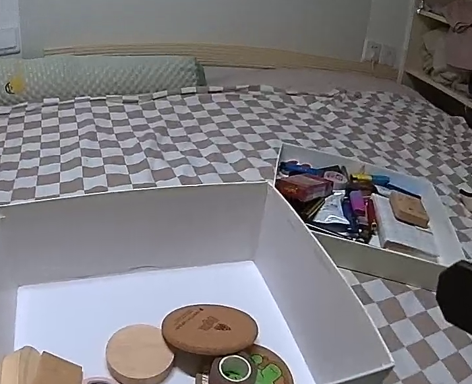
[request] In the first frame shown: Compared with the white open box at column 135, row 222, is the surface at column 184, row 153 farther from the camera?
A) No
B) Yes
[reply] B)
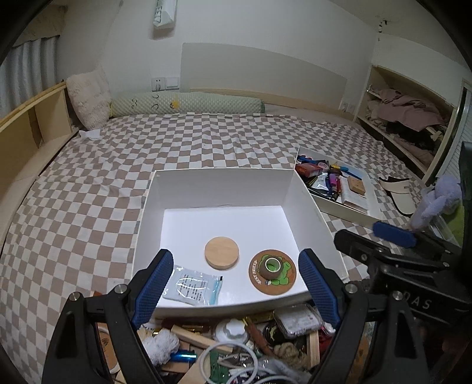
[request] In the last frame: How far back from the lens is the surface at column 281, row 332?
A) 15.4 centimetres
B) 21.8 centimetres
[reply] B)
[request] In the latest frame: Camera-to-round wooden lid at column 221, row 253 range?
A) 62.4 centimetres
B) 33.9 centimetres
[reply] B)
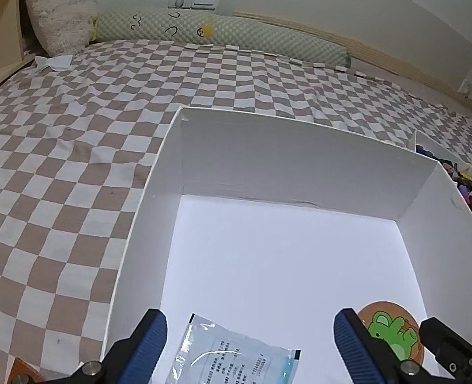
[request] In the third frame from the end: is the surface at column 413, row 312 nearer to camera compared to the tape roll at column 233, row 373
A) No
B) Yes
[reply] A)
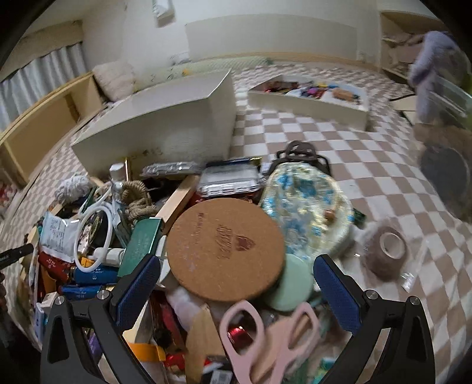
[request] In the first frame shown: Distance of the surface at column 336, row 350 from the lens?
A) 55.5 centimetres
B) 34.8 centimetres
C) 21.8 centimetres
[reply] B)
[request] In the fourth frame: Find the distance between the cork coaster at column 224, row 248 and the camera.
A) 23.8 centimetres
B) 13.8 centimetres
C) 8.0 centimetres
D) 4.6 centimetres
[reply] B)
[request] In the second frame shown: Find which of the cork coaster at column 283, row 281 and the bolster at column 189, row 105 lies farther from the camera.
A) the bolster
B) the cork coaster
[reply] A)
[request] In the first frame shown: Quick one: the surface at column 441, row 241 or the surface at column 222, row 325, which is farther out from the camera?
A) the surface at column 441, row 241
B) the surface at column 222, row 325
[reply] A)
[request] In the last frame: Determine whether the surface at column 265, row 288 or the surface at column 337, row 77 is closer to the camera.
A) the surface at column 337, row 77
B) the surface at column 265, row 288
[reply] B)
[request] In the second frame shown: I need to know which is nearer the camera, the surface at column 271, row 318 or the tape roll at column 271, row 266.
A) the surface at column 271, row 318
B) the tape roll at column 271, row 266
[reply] A)
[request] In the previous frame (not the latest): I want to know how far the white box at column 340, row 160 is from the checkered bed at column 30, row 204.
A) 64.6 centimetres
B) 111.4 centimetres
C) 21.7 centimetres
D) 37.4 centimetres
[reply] D)
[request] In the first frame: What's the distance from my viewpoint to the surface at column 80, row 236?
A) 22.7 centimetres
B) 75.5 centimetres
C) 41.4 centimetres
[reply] C)
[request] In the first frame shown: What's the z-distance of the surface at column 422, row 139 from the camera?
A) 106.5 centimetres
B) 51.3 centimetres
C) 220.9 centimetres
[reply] A)
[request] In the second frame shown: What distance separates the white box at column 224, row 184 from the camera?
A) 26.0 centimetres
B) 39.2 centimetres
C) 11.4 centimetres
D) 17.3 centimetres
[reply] B)
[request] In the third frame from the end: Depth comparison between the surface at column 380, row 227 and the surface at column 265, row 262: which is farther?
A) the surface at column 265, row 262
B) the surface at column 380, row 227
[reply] A)
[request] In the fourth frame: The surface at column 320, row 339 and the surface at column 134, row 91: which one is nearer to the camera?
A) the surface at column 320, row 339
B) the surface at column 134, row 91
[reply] A)
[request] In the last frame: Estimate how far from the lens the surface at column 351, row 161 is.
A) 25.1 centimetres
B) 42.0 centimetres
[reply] A)
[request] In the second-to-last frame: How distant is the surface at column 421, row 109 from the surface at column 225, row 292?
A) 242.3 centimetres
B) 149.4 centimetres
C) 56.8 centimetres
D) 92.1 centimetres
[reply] D)
